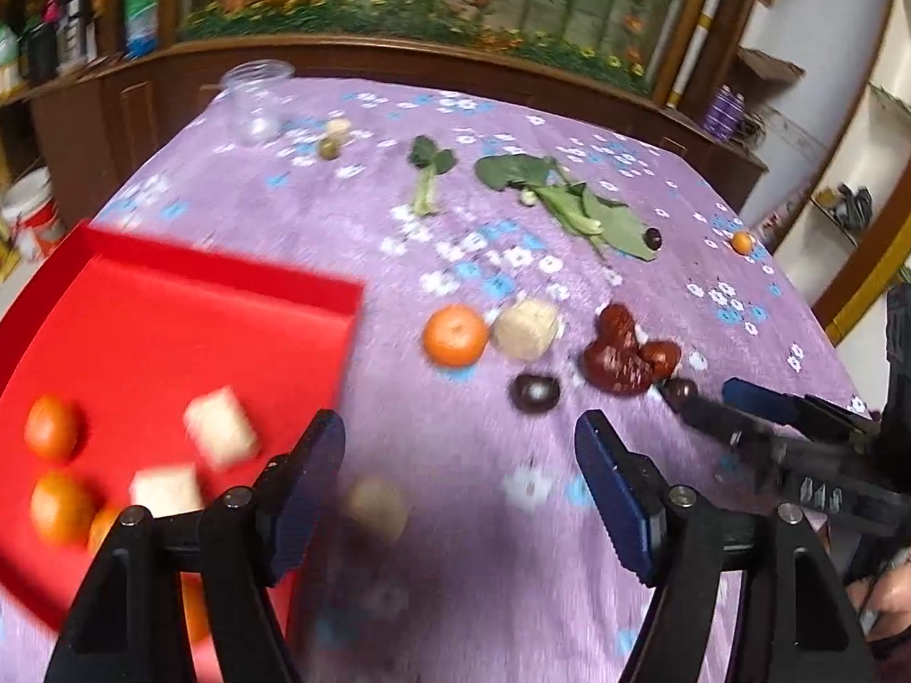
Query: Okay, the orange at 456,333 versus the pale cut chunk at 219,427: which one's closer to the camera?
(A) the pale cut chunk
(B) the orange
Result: A
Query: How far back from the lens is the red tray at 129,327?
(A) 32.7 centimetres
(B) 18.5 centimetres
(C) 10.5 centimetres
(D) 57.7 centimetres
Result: B
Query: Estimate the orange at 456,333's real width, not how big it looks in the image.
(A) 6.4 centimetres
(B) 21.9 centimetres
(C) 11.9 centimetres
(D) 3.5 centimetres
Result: D
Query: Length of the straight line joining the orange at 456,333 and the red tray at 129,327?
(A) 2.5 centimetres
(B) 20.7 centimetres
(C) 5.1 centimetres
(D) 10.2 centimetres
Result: B
